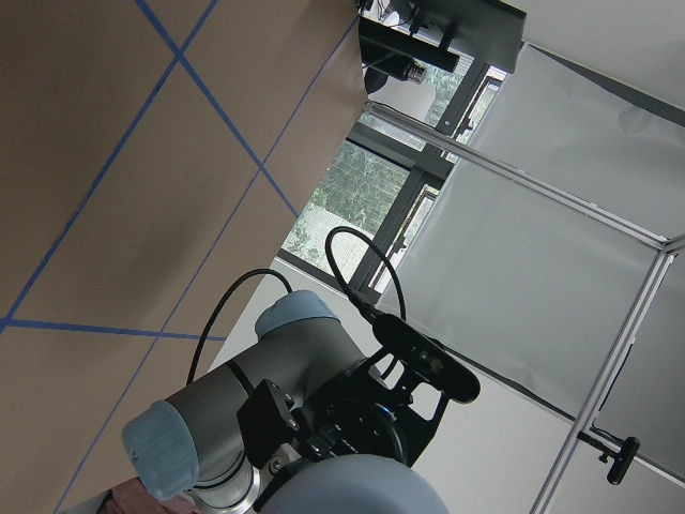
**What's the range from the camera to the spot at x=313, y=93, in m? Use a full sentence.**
The camera sees the spot at x=313, y=93 at a depth of 1.091 m.

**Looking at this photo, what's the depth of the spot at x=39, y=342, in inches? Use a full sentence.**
From the viewpoint of this photo, the spot at x=39, y=342 is 26.4 in away.

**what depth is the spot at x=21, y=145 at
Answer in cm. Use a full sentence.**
The depth of the spot at x=21, y=145 is 50.1 cm.

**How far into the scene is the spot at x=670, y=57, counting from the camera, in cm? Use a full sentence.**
From the viewpoint of this photo, the spot at x=670, y=57 is 236.1 cm away.

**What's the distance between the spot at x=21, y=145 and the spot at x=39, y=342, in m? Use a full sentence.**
Taking depth into account, the spot at x=21, y=145 and the spot at x=39, y=342 are 0.298 m apart.

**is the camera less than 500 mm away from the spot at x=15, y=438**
No

